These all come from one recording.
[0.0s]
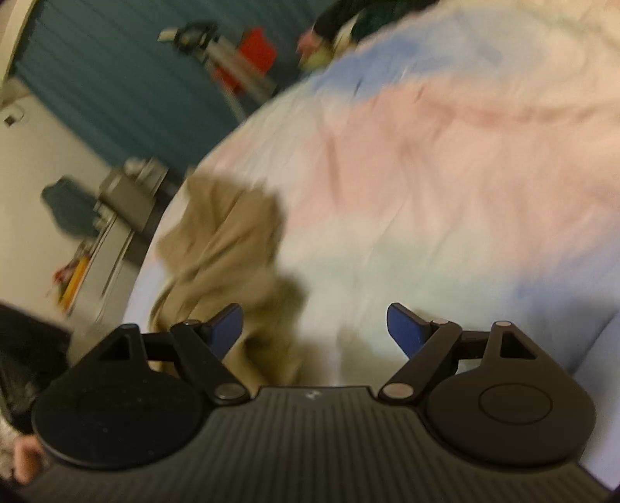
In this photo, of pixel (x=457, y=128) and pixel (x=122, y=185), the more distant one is pixel (x=122, y=185).
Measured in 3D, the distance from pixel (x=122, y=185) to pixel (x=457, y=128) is 159.8 cm.
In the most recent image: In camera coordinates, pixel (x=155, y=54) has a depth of 130.2 cm.
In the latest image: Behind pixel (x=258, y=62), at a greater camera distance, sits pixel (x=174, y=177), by 88.2 cm.
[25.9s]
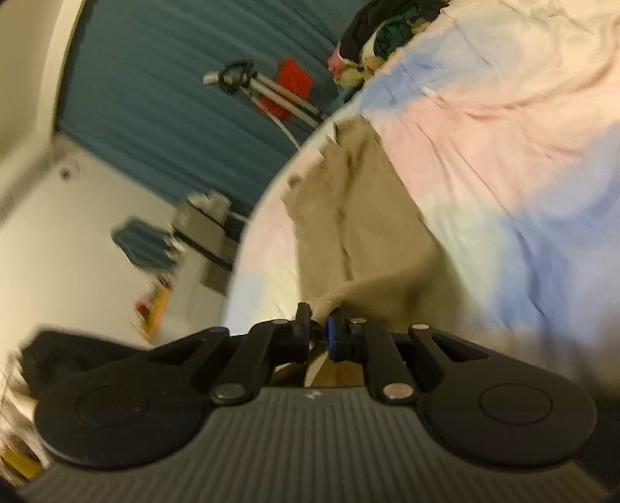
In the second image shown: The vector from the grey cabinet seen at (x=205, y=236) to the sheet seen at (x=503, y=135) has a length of 160.2 cm.
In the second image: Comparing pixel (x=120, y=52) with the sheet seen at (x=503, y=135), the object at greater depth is pixel (x=120, y=52).
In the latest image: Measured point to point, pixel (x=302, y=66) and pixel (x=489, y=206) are 164.1 cm apart.
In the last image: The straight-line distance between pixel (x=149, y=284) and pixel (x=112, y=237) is 44.3 cm.
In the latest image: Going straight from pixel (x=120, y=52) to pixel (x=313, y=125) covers 157.6 cm.
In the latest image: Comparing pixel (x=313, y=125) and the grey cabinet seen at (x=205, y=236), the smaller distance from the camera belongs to pixel (x=313, y=125).
